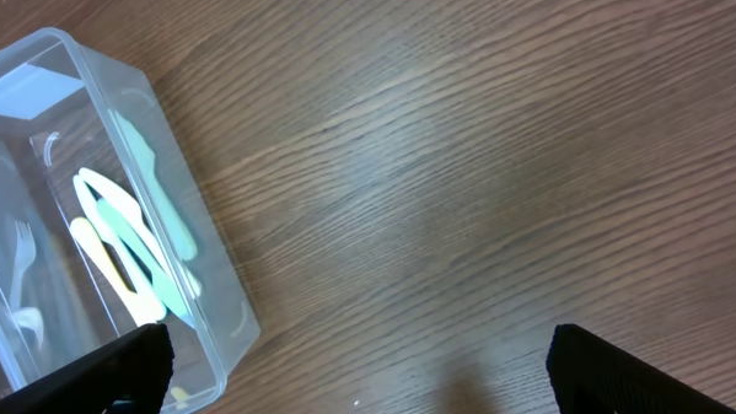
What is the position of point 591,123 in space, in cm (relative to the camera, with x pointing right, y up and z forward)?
(18.3, 6.8, 33.0)

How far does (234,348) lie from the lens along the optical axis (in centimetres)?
35.0

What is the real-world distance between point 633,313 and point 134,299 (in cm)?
47.2

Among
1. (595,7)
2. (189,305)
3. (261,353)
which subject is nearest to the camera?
(189,305)

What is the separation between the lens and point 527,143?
0.339 meters

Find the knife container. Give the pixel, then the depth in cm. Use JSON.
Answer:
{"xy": [216, 294], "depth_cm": 37.8}

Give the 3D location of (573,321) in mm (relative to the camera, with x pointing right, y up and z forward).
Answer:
(177, -99, 349)

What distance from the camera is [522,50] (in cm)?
33.1

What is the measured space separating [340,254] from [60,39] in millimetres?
283

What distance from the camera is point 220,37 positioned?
37.0cm

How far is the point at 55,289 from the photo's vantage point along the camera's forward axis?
1.410 ft

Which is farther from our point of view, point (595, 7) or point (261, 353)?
point (261, 353)

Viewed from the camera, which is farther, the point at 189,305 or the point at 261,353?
the point at 261,353

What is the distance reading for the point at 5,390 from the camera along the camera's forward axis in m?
0.457

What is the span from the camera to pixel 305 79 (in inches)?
14.26

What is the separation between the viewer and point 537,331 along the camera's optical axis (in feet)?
1.164

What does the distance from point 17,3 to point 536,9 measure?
51.4 centimetres

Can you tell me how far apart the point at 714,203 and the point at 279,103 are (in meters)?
0.372
